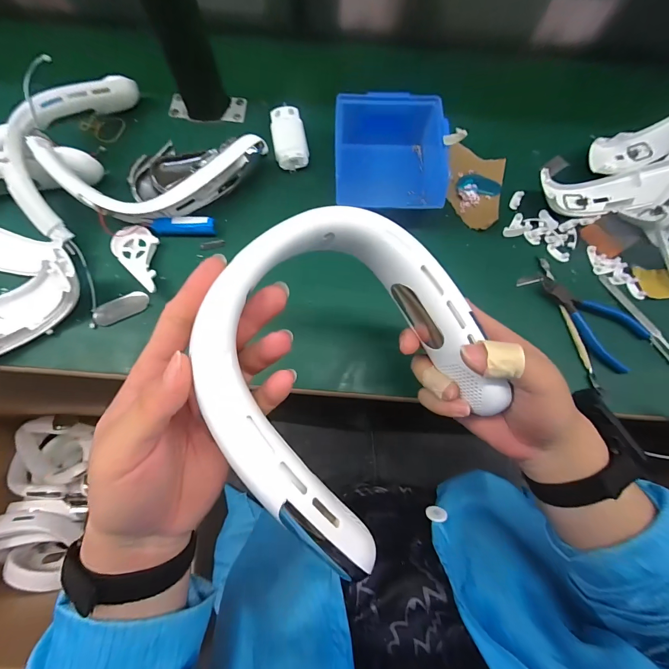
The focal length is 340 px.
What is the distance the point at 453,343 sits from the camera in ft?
0.802

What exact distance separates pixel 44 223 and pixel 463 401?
437mm

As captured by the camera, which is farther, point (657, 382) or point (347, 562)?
point (657, 382)

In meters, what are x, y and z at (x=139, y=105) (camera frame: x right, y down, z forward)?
(-0.254, -0.298, 0.439)

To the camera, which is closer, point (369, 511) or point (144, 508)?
point (144, 508)

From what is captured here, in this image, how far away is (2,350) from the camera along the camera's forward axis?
321 mm

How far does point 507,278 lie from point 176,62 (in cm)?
43.7

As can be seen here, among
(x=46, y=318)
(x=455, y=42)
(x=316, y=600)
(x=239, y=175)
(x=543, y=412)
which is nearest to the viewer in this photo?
(x=543, y=412)

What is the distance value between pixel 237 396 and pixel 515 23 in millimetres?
2075

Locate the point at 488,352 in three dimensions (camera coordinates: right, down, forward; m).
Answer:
(0.103, 0.012, 0.226)

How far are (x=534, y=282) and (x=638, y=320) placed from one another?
10.6cm

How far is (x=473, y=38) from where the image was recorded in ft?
5.024

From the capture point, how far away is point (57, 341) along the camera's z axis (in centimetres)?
34.2

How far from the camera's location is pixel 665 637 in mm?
244

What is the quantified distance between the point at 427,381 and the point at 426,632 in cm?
18.1

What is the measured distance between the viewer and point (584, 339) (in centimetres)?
35.0

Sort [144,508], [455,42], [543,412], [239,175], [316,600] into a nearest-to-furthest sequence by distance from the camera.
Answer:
[144,508] < [543,412] < [316,600] < [239,175] < [455,42]

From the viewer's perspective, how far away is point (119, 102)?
1.326 feet

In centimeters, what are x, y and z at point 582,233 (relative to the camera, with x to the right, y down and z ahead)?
(28.2, -11.5, 38.3)

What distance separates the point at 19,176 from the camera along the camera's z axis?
1.072ft

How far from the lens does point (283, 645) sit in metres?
0.228

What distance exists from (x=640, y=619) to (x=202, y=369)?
0.363 metres

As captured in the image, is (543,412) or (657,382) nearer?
(543,412)
